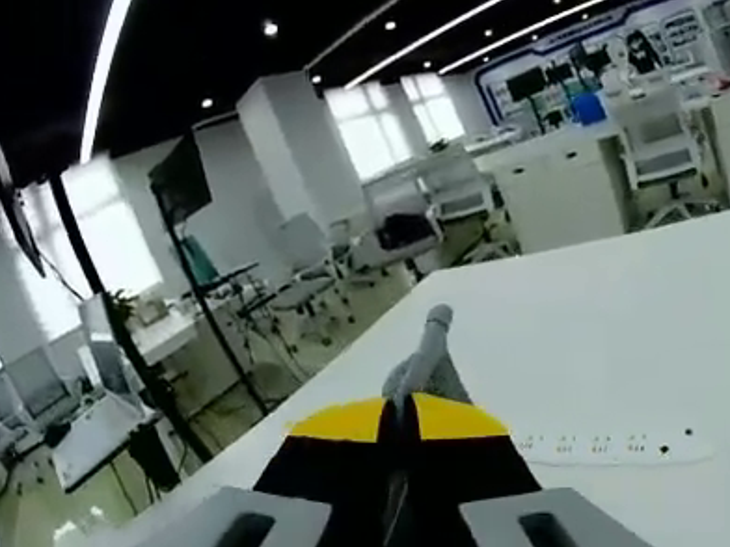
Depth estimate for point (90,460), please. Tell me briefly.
Point (90,460) sits 1.8 ft from the camera.
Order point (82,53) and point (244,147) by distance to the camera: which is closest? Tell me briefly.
Looking at point (82,53) and point (244,147), what sits nearer the lens is point (82,53).
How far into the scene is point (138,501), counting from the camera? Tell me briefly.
In this image, the depth of point (138,501) is roughly 6.1 ft.
